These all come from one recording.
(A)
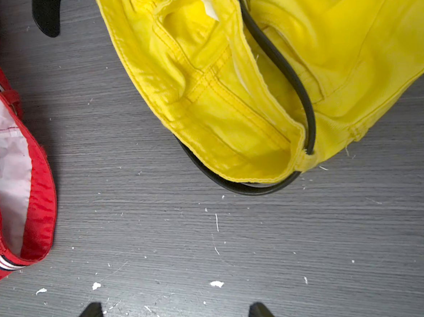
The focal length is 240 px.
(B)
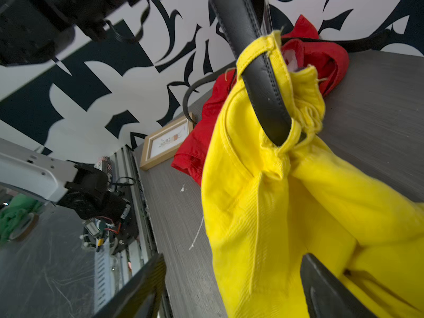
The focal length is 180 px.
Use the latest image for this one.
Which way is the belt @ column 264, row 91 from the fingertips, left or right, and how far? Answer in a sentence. The horizontal offset in the image from the tool tip to the belt @ column 264, row 91 is 0.8 inches to the right.
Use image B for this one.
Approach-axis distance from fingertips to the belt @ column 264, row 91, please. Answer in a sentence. Projected onto the approach axis, the distance from the fingertips to the belt @ column 264, row 91 comes to 3.4 inches.
